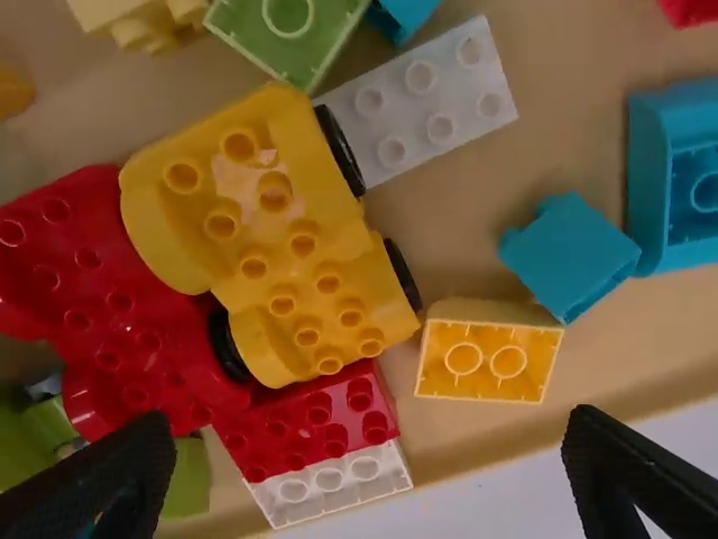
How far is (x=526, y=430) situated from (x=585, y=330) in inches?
2.07

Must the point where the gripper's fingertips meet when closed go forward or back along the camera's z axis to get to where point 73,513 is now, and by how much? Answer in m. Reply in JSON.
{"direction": "back", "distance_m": 0.031}

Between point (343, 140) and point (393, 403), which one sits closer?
point (343, 140)

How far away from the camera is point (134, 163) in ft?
0.372

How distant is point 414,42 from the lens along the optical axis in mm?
138

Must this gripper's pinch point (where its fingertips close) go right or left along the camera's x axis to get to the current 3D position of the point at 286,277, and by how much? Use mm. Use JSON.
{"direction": "left", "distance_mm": 26}

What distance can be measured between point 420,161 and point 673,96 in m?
0.083

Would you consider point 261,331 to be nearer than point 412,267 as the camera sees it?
Yes

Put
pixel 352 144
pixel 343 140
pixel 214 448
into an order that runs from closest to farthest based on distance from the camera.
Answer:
pixel 343 140
pixel 352 144
pixel 214 448

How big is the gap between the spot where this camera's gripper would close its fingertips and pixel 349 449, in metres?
0.082

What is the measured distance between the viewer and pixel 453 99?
134 mm

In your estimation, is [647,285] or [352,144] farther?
[647,285]

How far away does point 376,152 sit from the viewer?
139mm

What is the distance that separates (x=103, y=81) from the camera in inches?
5.50

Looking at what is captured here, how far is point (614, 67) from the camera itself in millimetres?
142

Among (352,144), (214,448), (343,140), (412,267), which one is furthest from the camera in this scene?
(214,448)

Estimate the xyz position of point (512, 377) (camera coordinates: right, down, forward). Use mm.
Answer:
(53, 38, 161)

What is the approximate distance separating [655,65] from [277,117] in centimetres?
12.6

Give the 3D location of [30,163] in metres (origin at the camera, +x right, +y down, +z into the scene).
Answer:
(-0.116, -0.038, 0.148)

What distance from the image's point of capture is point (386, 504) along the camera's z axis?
0.210 meters

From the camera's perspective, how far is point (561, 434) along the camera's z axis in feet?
0.621

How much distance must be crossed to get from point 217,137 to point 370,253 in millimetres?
54

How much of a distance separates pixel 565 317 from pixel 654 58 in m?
0.089

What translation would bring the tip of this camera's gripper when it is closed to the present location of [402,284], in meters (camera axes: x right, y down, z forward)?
(0.010, -0.031, 0.046)

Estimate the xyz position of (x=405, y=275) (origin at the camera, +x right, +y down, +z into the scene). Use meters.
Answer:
(0.012, 0.001, 0.143)

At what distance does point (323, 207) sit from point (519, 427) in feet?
0.459

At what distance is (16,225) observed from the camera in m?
0.132
